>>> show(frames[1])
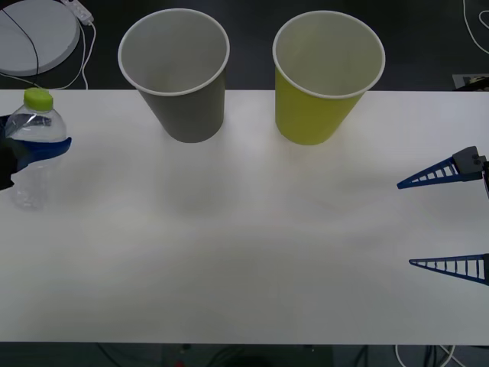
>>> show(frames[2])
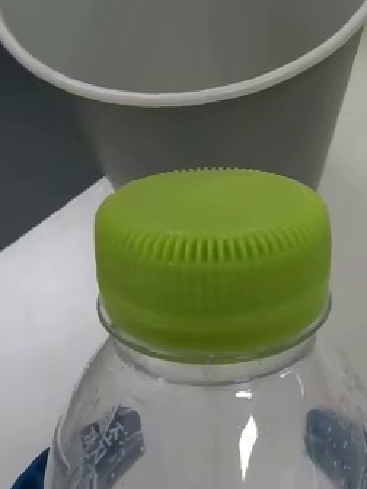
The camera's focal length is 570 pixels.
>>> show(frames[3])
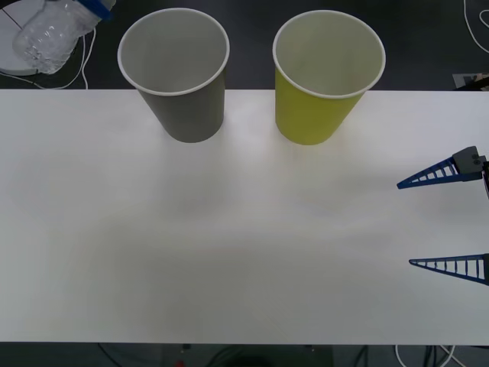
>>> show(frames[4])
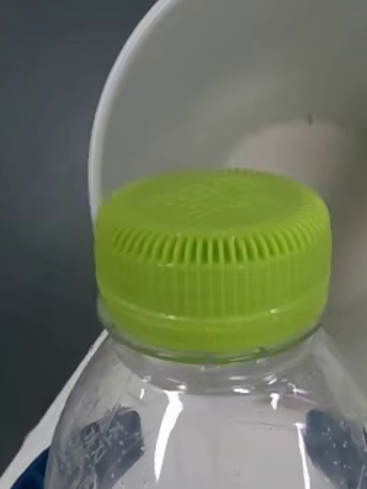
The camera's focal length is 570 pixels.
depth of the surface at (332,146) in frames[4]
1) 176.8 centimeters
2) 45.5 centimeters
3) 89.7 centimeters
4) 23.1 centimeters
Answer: 2) 45.5 centimeters
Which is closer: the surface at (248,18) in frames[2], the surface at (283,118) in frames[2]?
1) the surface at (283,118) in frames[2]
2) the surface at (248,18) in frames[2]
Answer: 1) the surface at (283,118) in frames[2]
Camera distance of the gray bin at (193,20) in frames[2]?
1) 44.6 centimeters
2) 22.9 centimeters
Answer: 1) 44.6 centimeters
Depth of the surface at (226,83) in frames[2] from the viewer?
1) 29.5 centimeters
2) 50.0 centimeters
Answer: 2) 50.0 centimeters
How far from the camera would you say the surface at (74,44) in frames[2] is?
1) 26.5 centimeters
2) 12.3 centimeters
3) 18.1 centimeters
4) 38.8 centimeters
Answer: 4) 38.8 centimeters
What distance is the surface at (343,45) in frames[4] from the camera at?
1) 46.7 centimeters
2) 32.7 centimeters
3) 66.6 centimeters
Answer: 2) 32.7 centimeters
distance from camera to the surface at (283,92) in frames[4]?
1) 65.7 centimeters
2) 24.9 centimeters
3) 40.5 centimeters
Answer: 3) 40.5 centimeters
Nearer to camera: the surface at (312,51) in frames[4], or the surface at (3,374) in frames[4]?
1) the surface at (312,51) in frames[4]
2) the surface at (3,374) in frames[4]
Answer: 1) the surface at (312,51) in frames[4]
